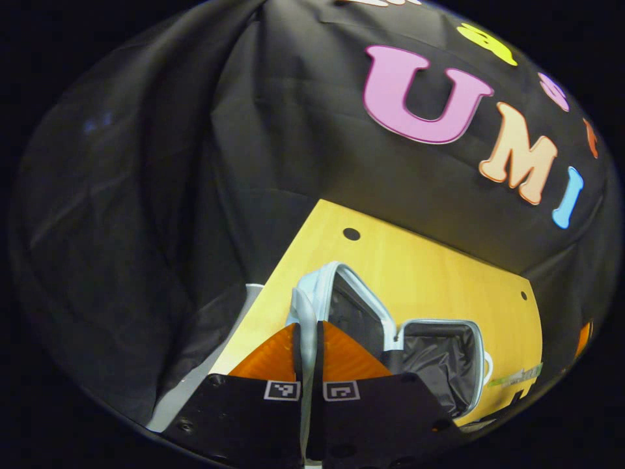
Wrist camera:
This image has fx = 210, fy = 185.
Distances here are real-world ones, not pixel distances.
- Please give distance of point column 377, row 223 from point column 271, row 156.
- 42.6 centimetres
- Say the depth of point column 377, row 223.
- 66.7 centimetres
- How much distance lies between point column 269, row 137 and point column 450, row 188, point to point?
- 57.2 centimetres
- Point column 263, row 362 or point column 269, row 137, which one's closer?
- point column 263, row 362
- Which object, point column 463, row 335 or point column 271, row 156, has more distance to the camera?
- point column 271, row 156
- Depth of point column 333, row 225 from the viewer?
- 62.3 centimetres
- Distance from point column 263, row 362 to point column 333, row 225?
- 55.4 centimetres
